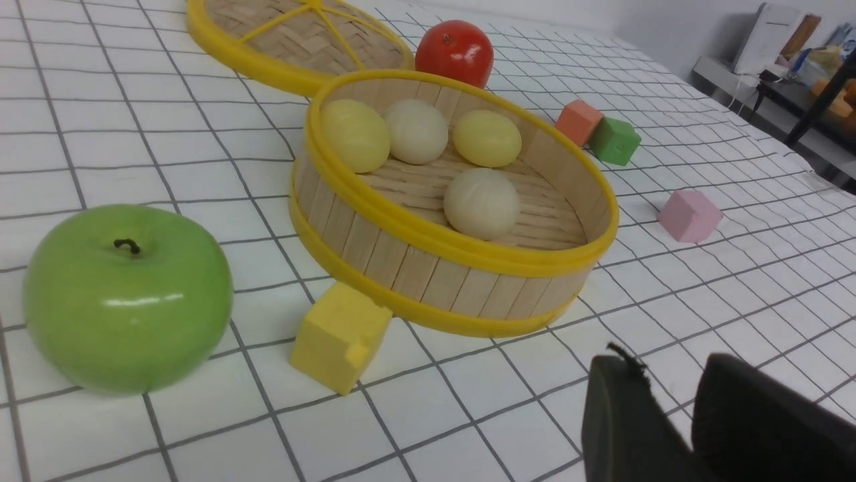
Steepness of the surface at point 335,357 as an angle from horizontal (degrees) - 88 degrees
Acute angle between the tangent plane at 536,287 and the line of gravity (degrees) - 2 degrees
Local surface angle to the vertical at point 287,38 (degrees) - 78 degrees
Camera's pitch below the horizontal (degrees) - 35 degrees
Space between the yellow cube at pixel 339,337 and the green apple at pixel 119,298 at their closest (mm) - 36 mm
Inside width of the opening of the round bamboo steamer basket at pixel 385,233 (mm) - 208 mm
